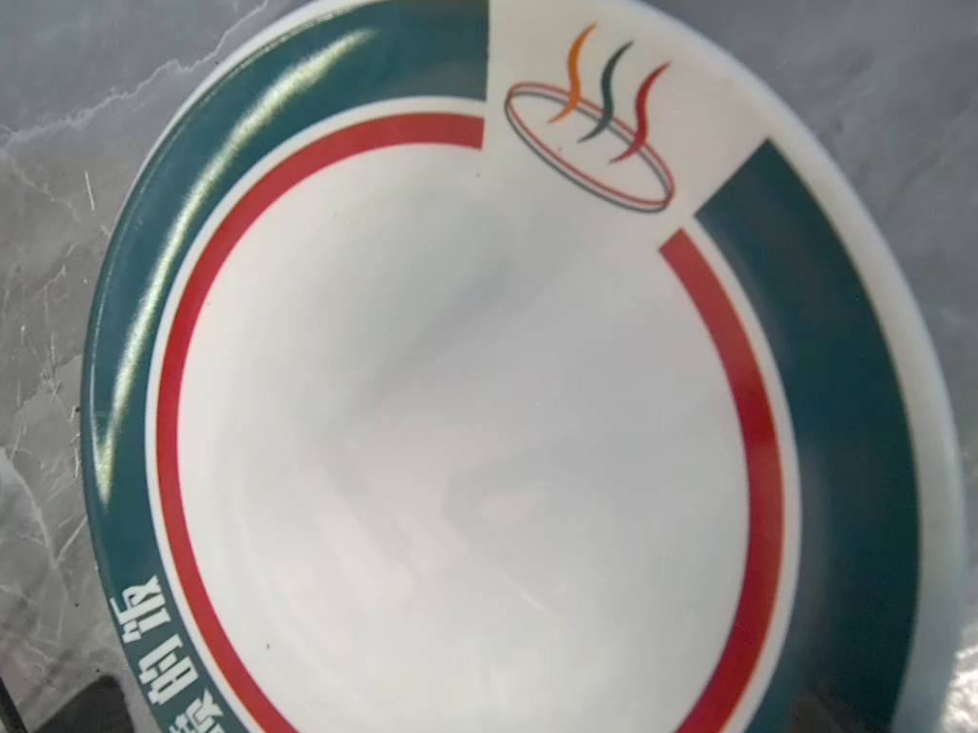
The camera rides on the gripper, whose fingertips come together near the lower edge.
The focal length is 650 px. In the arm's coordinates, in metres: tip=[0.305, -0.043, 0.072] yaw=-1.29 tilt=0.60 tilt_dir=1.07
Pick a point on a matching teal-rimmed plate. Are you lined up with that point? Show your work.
Matching teal-rimmed plate: at (519, 444)
Going straight down, the gripper lands at: (556, 588)
Offset right in the image: about -0.009 m
Offset up in the image: about 0.027 m
Image right, in the arm's axes = (cos(yaw), sin(yaw)) = (cos(-1.29), sin(-1.29)) = (0.277, -0.961)
Image up, in the arm's axes = (-sin(yaw), cos(yaw)) = (0.961, 0.277)
Move = offset right * image right + offset up * image up = -0.009 * (0.277, -0.961) + 0.027 * (0.961, 0.277) = (0.023, 0.016) m
New position = tip + move = (0.305, -0.043) + (0.023, 0.016) = (0.328, -0.027) m
Distance to move = sqrt(0.023^2 + 0.016^2) = 0.028 m
Lined up (within 0.02 m)? 0.028 >= 0.02, so no
